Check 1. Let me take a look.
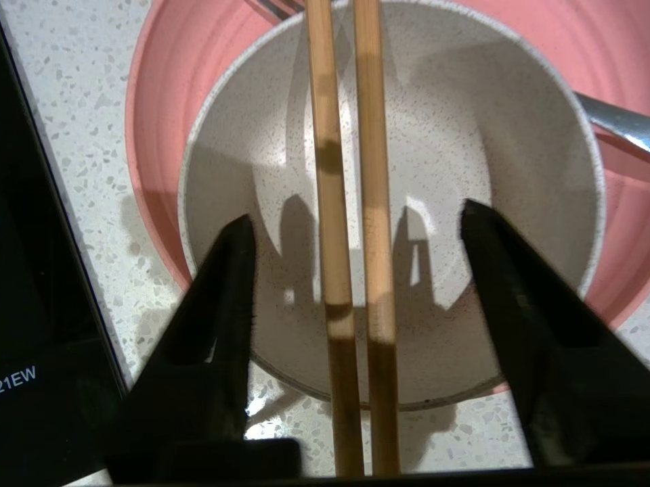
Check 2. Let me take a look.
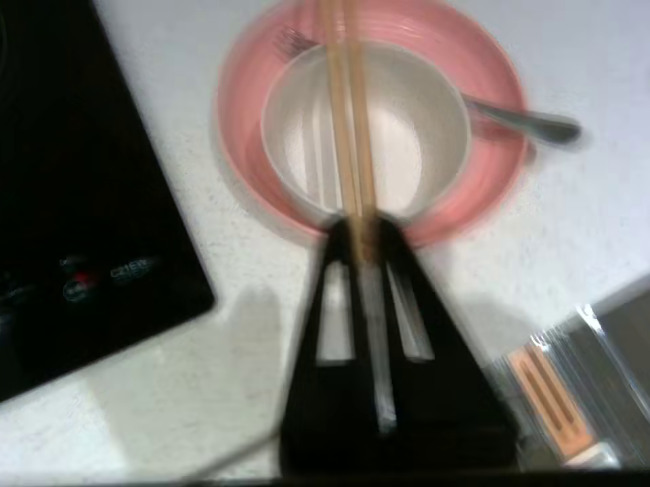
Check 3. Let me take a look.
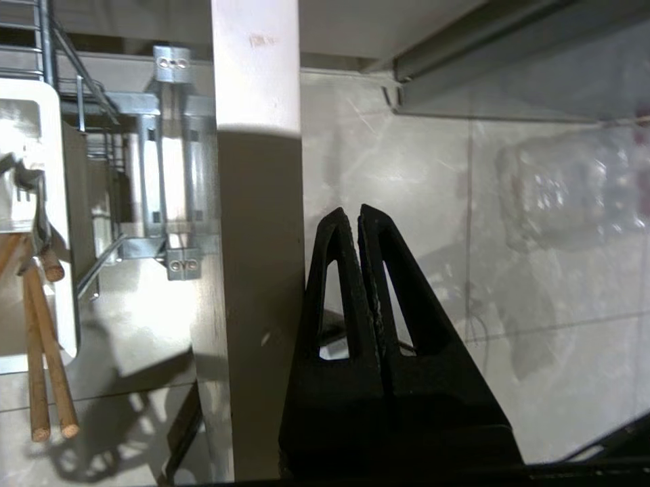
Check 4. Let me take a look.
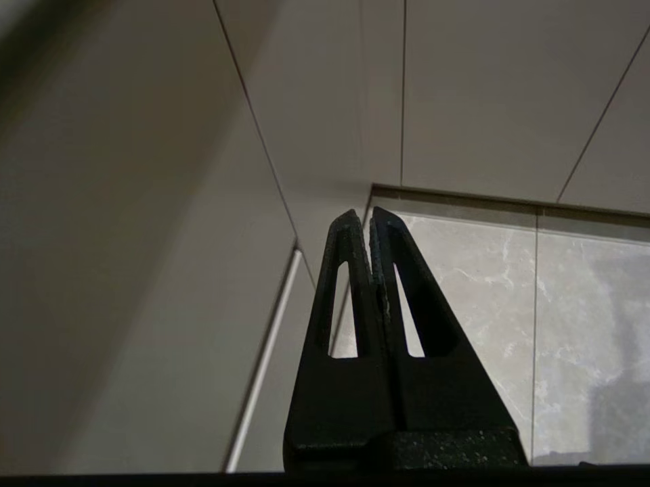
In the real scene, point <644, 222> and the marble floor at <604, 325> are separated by 27.2 centimetres, point to point.
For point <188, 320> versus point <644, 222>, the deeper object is point <644, 222>.
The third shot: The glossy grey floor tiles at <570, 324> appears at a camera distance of 118.6 centimetres.
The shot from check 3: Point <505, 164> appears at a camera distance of 112.1 centimetres.
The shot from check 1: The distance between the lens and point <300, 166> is 16.8 centimetres.
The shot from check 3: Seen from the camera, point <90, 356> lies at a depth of 82.6 centimetres.
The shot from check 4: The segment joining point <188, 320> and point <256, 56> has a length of 20.7 centimetres.
